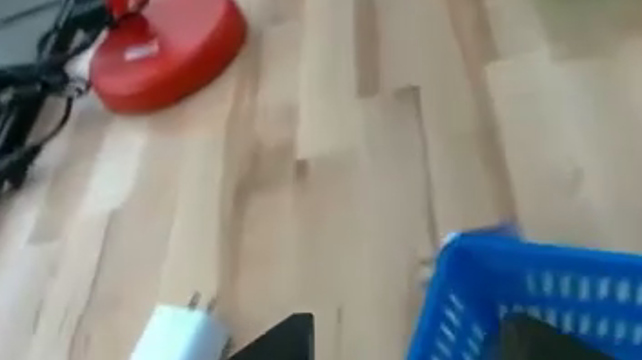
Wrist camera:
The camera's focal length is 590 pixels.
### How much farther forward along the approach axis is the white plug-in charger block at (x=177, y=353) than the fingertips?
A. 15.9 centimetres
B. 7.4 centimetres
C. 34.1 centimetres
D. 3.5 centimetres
A

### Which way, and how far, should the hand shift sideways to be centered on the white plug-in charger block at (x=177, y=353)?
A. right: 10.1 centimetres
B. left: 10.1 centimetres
B

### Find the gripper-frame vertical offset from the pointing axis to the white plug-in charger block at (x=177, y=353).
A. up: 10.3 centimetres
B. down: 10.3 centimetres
B

